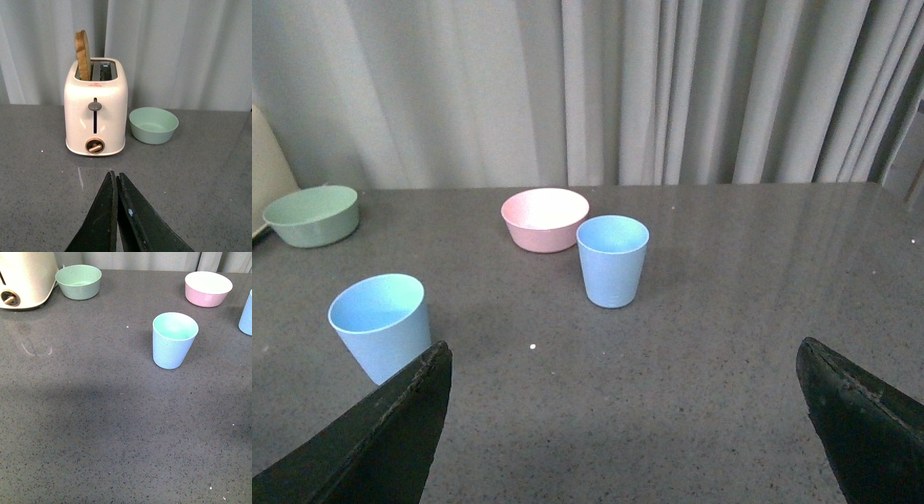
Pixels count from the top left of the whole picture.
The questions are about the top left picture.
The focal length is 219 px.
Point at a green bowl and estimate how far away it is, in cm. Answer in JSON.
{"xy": [153, 126], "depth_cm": 59.5}
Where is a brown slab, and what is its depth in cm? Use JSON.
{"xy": [83, 50], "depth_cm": 42.9}
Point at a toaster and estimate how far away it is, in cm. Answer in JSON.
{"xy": [95, 114], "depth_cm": 41.0}
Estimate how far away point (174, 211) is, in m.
0.37
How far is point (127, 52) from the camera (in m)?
0.60
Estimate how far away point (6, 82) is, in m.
0.66
